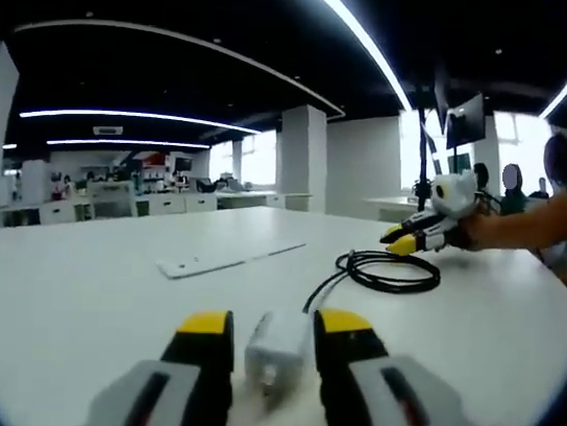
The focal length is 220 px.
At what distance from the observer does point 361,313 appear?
0.200 m

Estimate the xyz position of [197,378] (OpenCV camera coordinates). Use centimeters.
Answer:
(-2.9, 5.9, 5.7)

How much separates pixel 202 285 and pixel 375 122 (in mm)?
5300

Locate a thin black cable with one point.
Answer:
[388,269]

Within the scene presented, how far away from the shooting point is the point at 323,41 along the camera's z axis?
2247mm

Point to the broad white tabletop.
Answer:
(68,304)

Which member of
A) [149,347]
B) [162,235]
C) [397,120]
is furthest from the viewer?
[397,120]

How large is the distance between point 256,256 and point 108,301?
0.847 feet

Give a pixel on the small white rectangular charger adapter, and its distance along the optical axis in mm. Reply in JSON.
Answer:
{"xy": [276, 354], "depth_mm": 101}

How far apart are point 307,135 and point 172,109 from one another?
301.5 centimetres

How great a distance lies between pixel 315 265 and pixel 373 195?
189.56 inches

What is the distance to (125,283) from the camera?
0.223m

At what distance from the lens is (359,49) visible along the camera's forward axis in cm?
235.1

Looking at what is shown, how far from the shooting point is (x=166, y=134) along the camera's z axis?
526.1cm

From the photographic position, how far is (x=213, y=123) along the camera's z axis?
15.974 ft

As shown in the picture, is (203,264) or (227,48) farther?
(227,48)

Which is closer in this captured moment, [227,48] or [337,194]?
[227,48]

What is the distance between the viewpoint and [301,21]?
6.086 ft

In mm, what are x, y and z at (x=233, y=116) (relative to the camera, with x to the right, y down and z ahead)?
(-1174, -2330, 4848)

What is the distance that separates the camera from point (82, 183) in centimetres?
351.6
